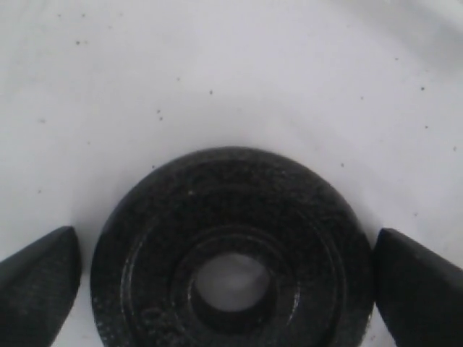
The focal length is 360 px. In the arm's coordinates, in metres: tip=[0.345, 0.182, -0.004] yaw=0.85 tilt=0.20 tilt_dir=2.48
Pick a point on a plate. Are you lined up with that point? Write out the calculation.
Plate: at (231, 187)
Going straight down, the gripper lands at: (228, 252)
Gap right in the image ≈ 0.001 m
Gap up in the image ≈ 0.025 m
Image right, in the arm's axes = (cos(yaw), sin(yaw)) = (cos(0.85), sin(0.85)) = (0.660, 0.751)
Image up, in the arm's axes = (-sin(yaw), cos(yaw)) = (-0.751, 0.660)
Move = gap right × image right + gap up × image up = 0.001 × (0.660, 0.751) + 0.025 × (-0.751, 0.660) = (-0.018, 0.017) m
New position = tip + move = (0.345, 0.182) + (-0.018, 0.017) = (0.327, 0.199) m
Length of the move = √((-0.018)² + 0.017²) = 0.025 m
Lined up (within 0.02 m)? 0.025 ≥ 0.02, so no
